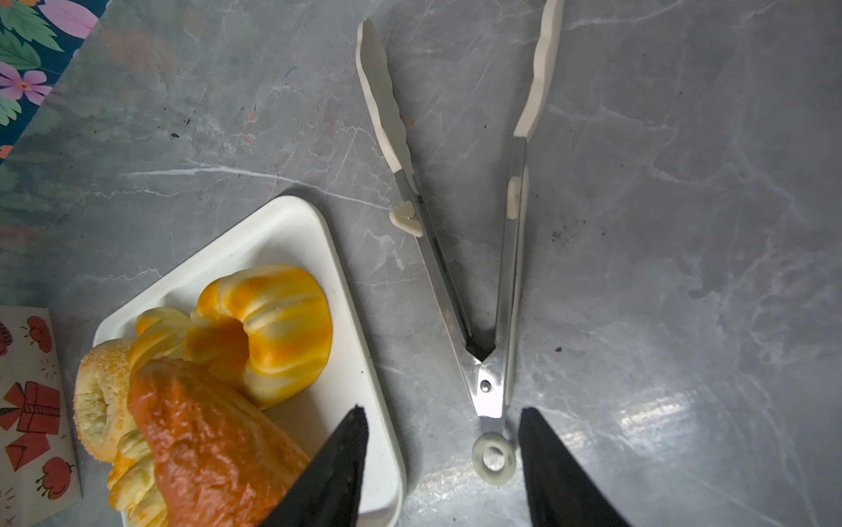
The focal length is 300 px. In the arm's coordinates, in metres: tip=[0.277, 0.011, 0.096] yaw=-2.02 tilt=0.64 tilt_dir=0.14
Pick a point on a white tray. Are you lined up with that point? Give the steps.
White tray: pixel (285, 235)
Where the gripper would land if lowered vertically: (487, 363)
Gap right in the picture ≈ -0.157 m
Gap up in the picture ≈ 0.073 m
Picture right, in the arm's axes = (cos(yaw), sin(yaw)) = (cos(-2.02), sin(-2.02)) = (-0.434, -0.901)
Picture up, in the arm's axes = (-sin(yaw), cos(yaw)) = (0.901, -0.434)
Move = gap right × picture right + gap up × picture up = -0.157 × (-0.434, -0.901) + 0.073 × (0.901, -0.434) = (0.134, 0.110) m
Goal = tip + move = (0.277, 0.011) + (0.134, 0.110) = (0.411, 0.121) m
Distance to move = √(0.134² + 0.110²) = 0.173 m
Lined up (within 0.02 m)? 0.173 ≥ 0.02, so no
